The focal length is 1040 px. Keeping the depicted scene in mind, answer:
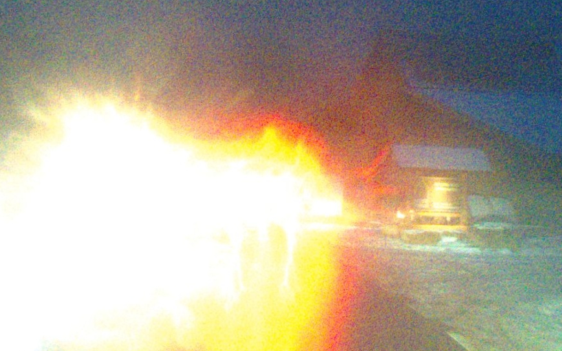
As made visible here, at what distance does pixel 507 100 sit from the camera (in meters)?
44.3

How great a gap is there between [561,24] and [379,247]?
1888 cm

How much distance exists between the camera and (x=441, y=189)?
32.0 meters

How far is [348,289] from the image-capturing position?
52.6 ft

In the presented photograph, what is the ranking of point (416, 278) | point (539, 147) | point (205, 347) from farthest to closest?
point (539, 147), point (416, 278), point (205, 347)

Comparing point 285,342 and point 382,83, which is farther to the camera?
point 382,83

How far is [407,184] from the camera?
105ft

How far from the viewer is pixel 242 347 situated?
32.9 feet

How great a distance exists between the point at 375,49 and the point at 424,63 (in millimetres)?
3443

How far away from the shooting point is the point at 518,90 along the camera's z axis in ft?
153

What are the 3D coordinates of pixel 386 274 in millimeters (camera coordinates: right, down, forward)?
(1866, 1669, 18343)

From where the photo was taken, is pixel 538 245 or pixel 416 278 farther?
pixel 538 245

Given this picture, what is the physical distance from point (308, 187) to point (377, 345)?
1790 inches

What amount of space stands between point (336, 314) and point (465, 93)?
108 ft

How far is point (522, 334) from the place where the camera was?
9926mm

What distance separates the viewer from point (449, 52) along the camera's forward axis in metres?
49.3

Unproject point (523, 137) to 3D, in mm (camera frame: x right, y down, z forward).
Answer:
(8271, -1253, 35166)

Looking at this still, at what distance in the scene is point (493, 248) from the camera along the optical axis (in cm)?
2563

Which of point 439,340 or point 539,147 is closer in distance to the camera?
point 439,340

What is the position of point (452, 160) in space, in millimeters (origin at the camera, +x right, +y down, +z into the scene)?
(5196, -430, 31354)

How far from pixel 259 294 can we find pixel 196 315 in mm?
13271

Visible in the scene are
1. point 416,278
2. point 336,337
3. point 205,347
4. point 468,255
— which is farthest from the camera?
point 468,255

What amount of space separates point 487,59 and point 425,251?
25096 millimetres
